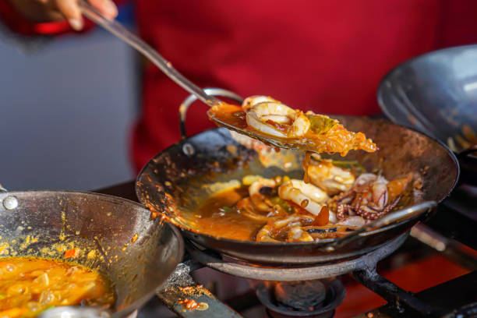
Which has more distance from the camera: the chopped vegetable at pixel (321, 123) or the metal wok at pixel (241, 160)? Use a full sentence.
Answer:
As for the metal wok at pixel (241, 160) and the chopped vegetable at pixel (321, 123), the farther away is the metal wok.
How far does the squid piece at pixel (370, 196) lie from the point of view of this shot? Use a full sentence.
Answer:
From where the picture was taken, the squid piece at pixel (370, 196) is about 26.6 inches away.
